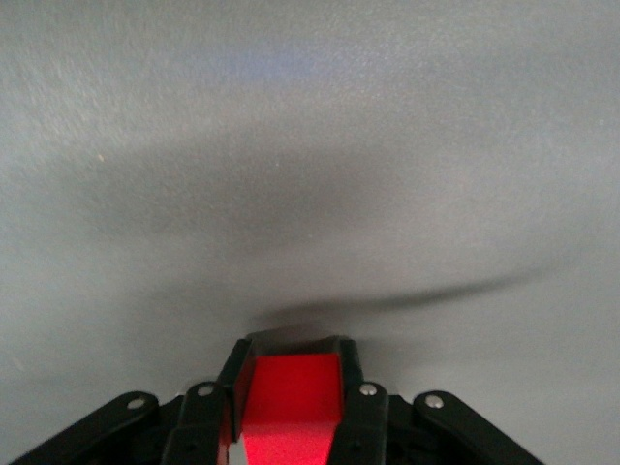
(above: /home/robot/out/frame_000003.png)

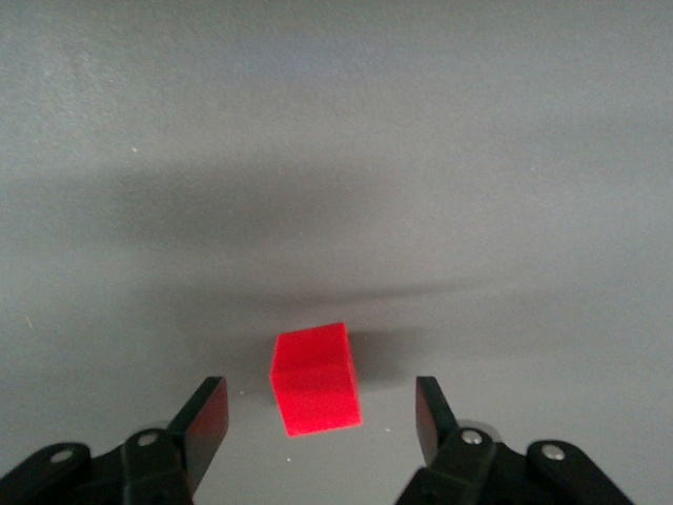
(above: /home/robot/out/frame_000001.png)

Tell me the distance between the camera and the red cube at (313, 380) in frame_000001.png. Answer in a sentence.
It's roughly 16.9 cm from the lens.
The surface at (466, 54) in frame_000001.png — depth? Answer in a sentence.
It's about 16.5 cm away.
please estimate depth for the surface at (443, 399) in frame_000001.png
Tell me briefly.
About 13.3 cm.
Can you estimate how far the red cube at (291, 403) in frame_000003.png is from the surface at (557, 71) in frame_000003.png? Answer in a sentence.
It's about 14.1 cm.
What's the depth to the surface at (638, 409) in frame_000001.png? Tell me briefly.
Depth: 22.6 cm.
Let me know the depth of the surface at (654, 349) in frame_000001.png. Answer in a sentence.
It's roughly 21.4 cm from the lens.
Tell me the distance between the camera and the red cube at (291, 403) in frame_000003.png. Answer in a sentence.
It's 12.7 cm away.
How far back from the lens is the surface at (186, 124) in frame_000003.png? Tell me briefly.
12.6 cm.
